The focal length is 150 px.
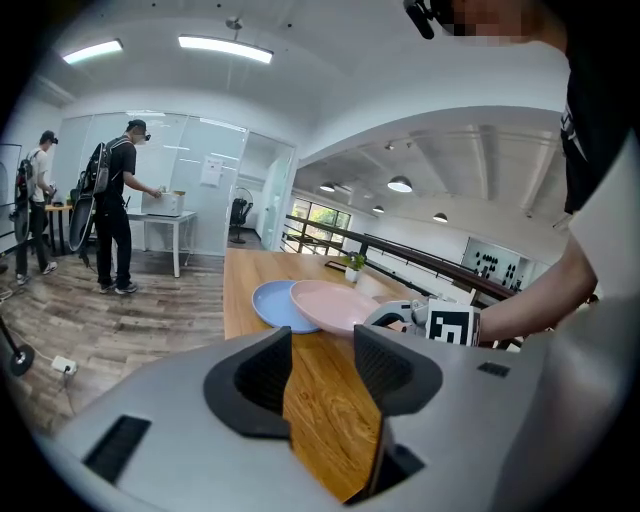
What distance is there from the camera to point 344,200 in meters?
5.706

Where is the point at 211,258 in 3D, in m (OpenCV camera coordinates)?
(-1.855, 0.051, 2.261)

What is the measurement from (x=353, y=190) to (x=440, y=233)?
3.817m

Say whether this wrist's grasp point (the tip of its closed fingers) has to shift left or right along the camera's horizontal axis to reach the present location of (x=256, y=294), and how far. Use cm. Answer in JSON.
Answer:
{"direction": "left", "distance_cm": 19.1}

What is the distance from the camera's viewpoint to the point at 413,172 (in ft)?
12.613

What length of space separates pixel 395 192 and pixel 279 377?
7.206 metres

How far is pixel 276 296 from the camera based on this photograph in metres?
0.463

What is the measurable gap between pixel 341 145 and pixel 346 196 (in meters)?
4.000

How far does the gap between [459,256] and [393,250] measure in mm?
5812

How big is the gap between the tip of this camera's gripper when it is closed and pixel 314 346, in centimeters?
26.4

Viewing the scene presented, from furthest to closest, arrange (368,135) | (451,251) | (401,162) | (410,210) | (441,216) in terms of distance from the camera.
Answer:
(410,210), (451,251), (441,216), (401,162), (368,135)

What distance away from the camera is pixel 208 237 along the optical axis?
2251 mm

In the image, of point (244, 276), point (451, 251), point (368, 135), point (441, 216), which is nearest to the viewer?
point (244, 276)

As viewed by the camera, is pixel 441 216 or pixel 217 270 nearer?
pixel 217 270

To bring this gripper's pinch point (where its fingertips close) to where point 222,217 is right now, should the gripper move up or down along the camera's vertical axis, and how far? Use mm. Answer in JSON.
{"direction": "up", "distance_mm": 705}

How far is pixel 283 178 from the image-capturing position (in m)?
2.733

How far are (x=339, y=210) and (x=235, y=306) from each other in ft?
19.515

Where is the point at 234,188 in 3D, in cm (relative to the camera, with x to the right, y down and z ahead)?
(-144.7, -113.7, 223.7)

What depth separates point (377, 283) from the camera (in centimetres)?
84.0

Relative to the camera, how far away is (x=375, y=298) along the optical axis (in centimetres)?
57.1

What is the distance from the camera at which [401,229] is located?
19.449ft

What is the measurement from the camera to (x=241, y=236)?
13.503ft

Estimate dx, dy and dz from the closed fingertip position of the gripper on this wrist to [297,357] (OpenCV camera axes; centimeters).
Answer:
(-5.5, 16.1, 17.0)

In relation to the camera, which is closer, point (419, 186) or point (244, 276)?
point (244, 276)

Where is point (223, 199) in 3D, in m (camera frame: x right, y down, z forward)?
(-1.620, -0.943, 2.201)

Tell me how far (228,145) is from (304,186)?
348.7 cm

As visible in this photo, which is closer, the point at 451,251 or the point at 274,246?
the point at 274,246
